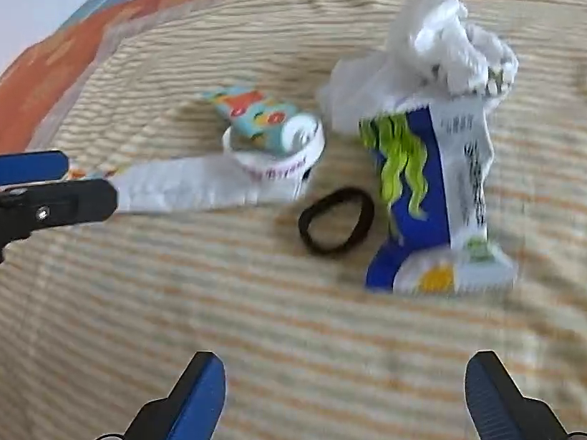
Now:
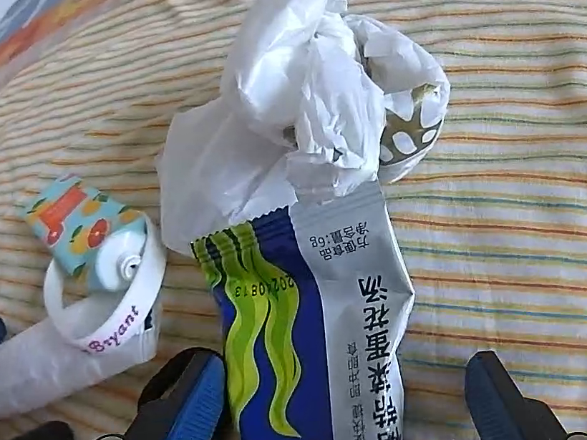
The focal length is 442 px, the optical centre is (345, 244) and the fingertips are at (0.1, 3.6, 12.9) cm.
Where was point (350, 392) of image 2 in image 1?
[459, 197]
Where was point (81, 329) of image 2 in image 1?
[256, 163]
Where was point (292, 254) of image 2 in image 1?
[427, 130]
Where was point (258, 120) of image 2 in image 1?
[419, 58]
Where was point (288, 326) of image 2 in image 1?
[420, 166]
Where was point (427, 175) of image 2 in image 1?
[498, 116]
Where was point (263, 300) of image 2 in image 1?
[404, 153]
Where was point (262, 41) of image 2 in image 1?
[424, 20]
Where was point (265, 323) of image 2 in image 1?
[406, 164]
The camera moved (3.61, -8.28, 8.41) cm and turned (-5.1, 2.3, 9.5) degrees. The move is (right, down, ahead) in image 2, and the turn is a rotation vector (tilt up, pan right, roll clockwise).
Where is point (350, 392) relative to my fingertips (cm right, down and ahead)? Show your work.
In image 1: (459, 197)
Lens distortion: small
Without the rotation = (459, 197) rotated by (5.1, -2.3, -9.5) degrees = (429, 141)
Parallax in y = 141 - 392 = -251 px
Pixels from centre = 141 - 244 = -103 px
Depth = (focal length × move down - pixels from centre × move ahead) / parallax = (442 × (-8.28) - (-103) × 8.41) / (-251) = (-3659.76 - (-866.23)) / (-251) = -2793.53 / (-251) = 11.1 cm
Right of the camera ≈ 0.1 cm
Down from the camera ≈ 3.9 cm
From the fingertips = (right, down, depth) - fingertips = (0.1, 3.9, 11.1) - (0.1, 3.6, 12.9) = (0.0, 0.3, -1.8) cm
Would closing now pinch that exact spot? yes
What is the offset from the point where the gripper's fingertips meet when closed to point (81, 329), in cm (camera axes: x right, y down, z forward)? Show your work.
In image 1: (256, 163)
Lens distortion: too large to triangulate
Depth by eye ≈ 13.3 cm
Right of the camera ≈ -9.3 cm
Down from the camera ≈ 3.0 cm
From the fingertips = (right, down, depth) - fingertips = (-9.3, 3.0, 13.3) - (0.1, 3.6, 12.9) = (-9.4, -0.6, 0.4) cm
Would closing now pinch that exact spot? no
